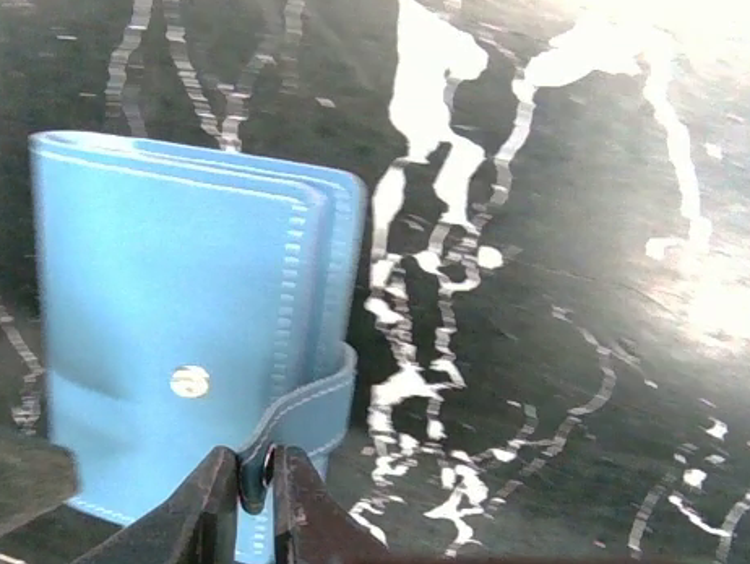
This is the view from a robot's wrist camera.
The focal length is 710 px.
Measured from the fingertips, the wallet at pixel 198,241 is 5.1 centimeters away.
